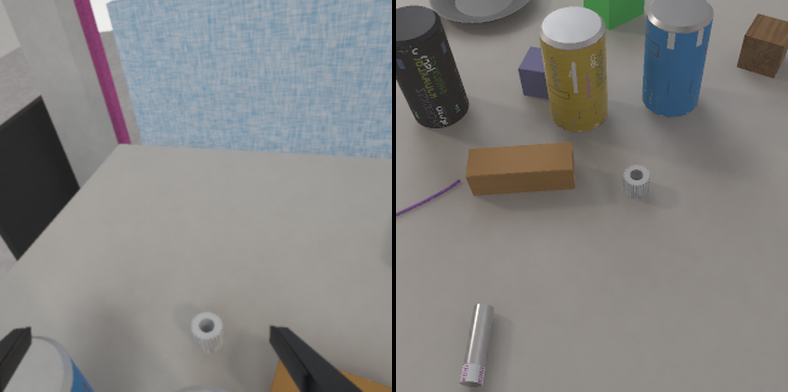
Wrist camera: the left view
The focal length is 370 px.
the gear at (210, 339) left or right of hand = right
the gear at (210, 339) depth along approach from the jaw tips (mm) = 190
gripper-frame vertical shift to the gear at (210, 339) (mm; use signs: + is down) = +106
